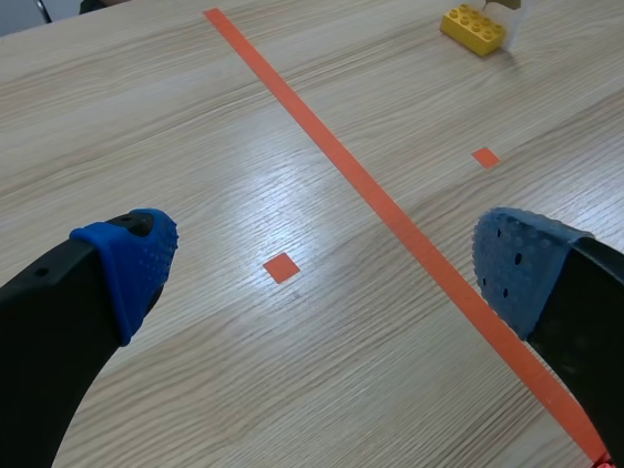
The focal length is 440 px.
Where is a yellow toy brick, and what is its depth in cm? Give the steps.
Pixel: (466, 24)
Endpoints: (447, 14), (499, 45)
Span in the image = √((499 - 447)² + (45 - 14)²) = 61 px
True span ≈ 6.8 cm
Distance from the camera = focal length × true span / span in the image = 440 × 6.8 / 61 = 49.0 cm
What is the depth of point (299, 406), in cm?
27.2
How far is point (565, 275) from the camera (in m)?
0.084
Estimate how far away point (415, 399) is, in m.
0.276
